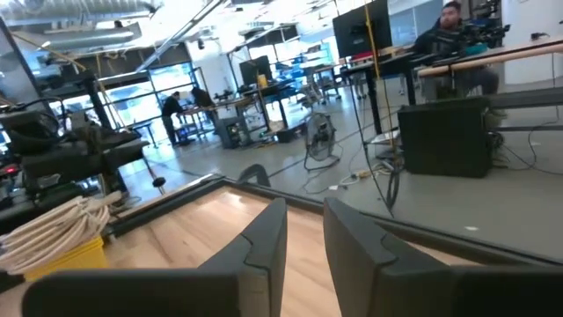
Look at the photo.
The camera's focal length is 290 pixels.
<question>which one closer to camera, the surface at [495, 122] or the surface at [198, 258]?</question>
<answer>The surface at [198, 258]</answer>
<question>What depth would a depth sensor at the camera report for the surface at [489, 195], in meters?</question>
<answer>Approx. 1.96 m</answer>
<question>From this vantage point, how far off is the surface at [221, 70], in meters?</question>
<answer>Approx. 5.55 m</answer>
